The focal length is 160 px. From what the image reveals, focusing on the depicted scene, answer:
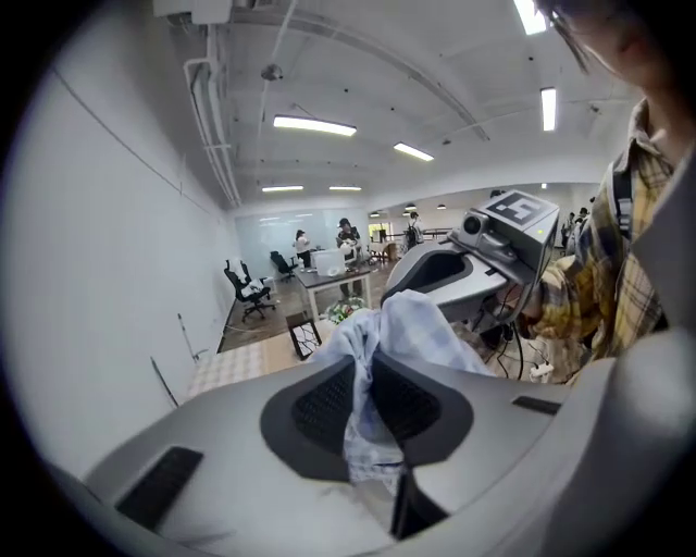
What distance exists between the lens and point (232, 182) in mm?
2694

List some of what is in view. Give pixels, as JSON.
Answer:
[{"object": "garment", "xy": [408, 326]}]

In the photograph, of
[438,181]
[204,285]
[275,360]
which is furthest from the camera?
[438,181]

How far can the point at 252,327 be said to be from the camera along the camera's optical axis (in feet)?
7.882

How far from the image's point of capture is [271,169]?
3981mm

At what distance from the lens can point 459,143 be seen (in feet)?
10.988

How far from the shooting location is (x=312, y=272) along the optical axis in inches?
97.10

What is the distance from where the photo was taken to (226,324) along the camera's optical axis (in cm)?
248.5

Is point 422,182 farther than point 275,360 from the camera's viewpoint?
Yes

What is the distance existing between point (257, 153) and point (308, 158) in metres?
1.360

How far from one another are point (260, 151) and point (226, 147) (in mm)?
1961

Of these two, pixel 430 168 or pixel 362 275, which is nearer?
pixel 362 275

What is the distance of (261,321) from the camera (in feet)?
8.510

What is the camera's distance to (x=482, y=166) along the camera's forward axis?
321.2 cm

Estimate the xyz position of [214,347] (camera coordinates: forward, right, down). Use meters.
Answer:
(1.677, -1.894, 0.978)

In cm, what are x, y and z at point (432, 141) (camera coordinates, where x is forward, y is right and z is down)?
(339.6, 199.9, -351.5)

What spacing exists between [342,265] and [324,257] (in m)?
0.272

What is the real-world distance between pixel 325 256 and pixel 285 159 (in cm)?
356.0
